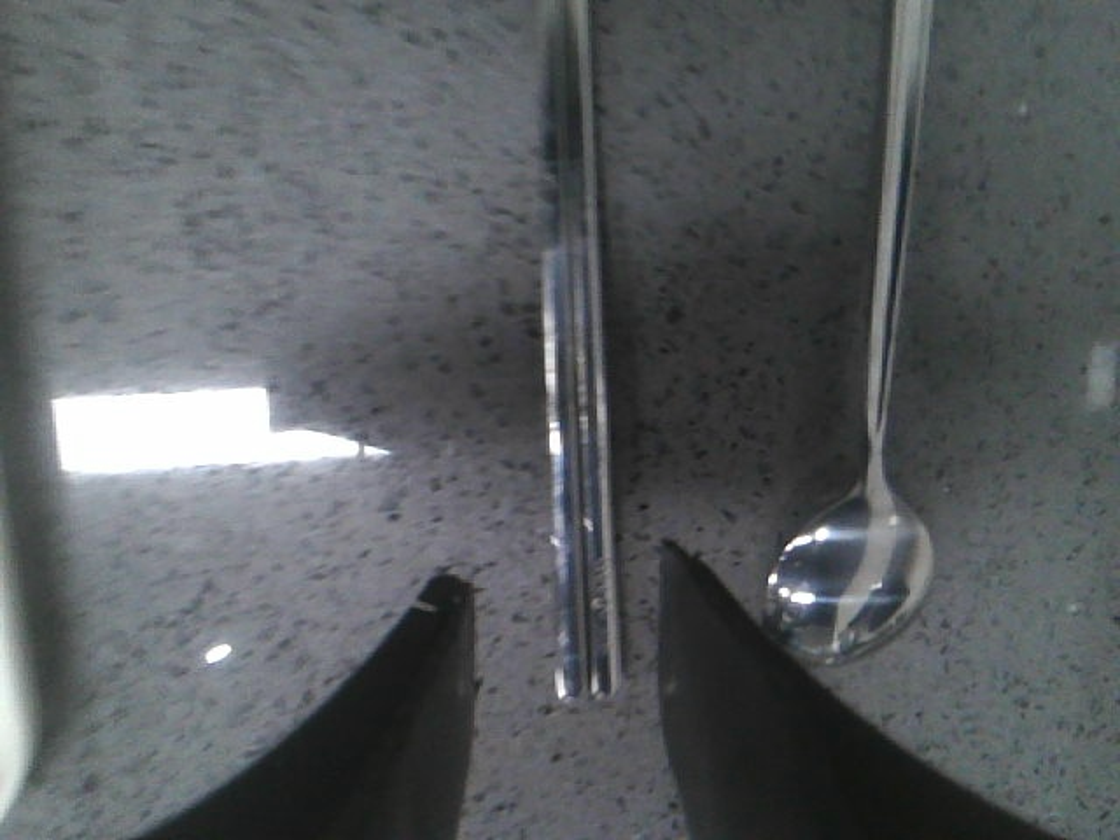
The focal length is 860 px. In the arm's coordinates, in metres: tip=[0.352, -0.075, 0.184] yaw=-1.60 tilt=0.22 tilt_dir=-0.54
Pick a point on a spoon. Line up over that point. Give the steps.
Spoon: pixel (849, 578)
Spot straight below the gripper: (537, 493)
Offset right in the image ≈ 0.071 m
Offset up in the image ≈ -0.023 m
Image right, in the arm's axes = (cos(yaw), sin(yaw)) = (cos(-1.60), sin(-1.60)) = (-0.029, -1.000)
Image up, in the arm's axes = (-sin(yaw), cos(yaw)) = (1.000, -0.029)
Move = offset right · image right + offset up · image up = 0.071 · (-0.029, -1.000) + (-0.023) · (1.000, -0.029) = (-0.025, -0.070) m
New position = tip + move = (0.352, -0.075) + (-0.025, -0.070) = (0.327, -0.145) m
Distance to move = √((-0.025)² + (-0.070)²) = 0.074 m
Lined up before moving (within 0.02 m)? 0.074 ≥ 0.02, so no
